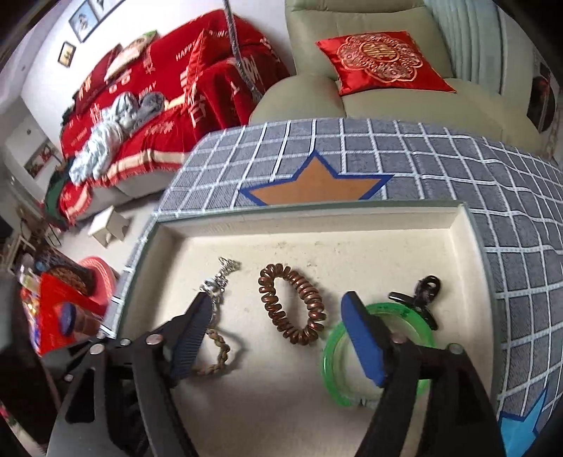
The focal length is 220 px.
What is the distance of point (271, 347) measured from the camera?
0.141 meters

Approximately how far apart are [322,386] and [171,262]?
0.187 m

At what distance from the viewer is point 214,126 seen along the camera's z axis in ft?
2.308

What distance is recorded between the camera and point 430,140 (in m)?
0.207

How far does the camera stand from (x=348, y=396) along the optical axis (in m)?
0.100

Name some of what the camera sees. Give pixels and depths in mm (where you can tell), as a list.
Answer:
- green bangle [334, 355]
- round red tray [104, 274]: 565 mm
- small white stool [109, 225]: 1151 mm
- brown coil bracelet [292, 306]
- black clip [422, 295]: 113 mm

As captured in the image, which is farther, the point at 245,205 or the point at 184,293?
the point at 245,205

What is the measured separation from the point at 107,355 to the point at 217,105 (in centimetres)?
77.2

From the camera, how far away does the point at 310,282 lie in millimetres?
159

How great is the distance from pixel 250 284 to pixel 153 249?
11.5 cm

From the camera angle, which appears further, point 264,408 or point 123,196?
point 123,196

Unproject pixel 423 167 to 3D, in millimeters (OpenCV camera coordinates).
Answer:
(162, -80, 188)

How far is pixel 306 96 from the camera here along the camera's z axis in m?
0.497

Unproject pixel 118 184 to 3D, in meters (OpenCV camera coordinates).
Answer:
(-0.959, -0.339, 1.035)

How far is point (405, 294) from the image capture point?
0.132 metres

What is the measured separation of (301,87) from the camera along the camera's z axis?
0.533 meters

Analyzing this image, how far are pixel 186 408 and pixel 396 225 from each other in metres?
0.228

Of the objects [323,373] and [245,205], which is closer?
[323,373]
